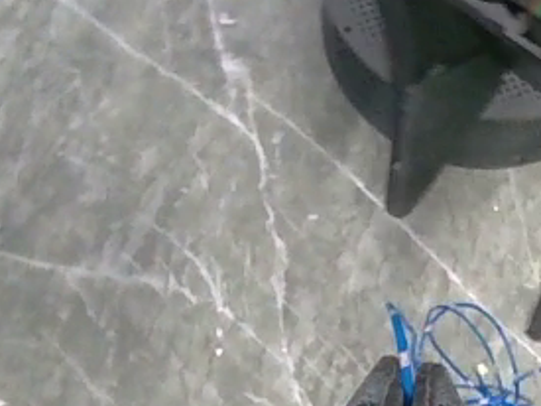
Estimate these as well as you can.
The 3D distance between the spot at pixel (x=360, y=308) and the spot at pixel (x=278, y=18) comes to 194mm.
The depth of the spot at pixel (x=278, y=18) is 553mm.
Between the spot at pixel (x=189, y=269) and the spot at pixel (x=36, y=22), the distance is 185mm.
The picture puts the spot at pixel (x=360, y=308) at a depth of 481mm.
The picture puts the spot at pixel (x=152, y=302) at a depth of 493mm.
